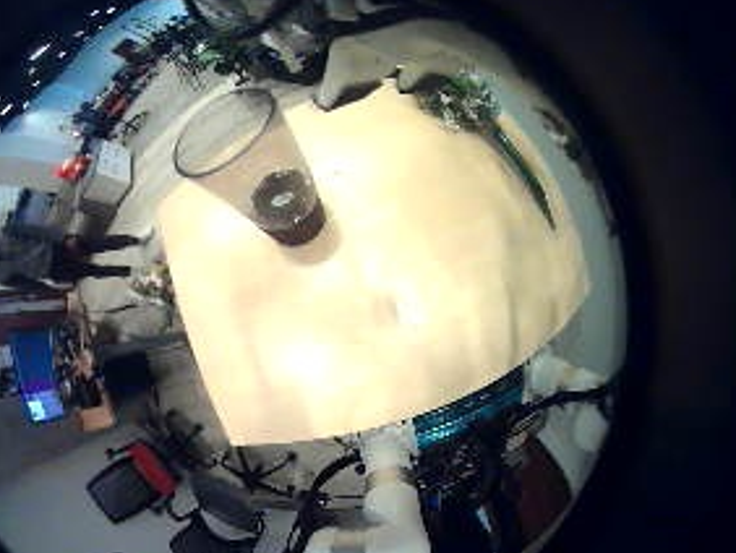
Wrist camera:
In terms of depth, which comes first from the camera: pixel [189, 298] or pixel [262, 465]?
pixel [189, 298]

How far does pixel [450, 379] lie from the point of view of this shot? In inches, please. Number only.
14.3

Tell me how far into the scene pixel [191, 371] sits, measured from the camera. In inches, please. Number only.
35.6

